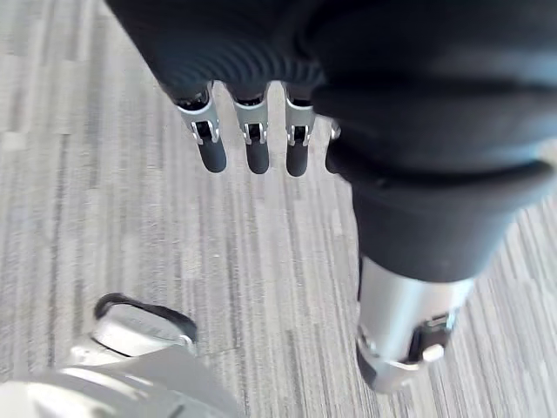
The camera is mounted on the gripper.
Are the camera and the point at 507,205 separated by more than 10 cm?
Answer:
no
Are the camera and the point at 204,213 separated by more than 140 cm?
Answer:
no
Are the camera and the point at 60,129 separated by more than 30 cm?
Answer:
yes
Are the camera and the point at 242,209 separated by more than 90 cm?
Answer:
no
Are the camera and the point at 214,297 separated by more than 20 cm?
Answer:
yes
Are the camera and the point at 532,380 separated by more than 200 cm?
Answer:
no
